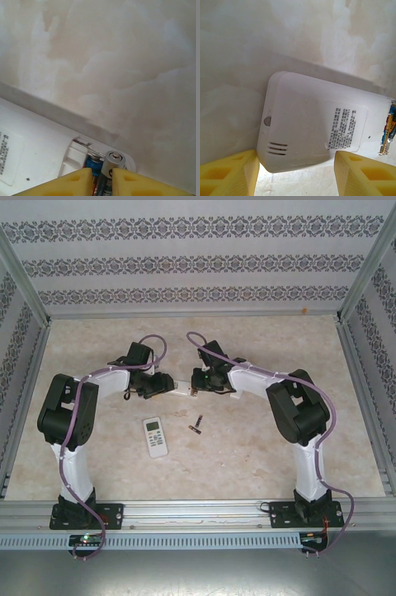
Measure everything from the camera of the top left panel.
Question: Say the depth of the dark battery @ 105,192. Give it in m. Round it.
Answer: 0.10 m

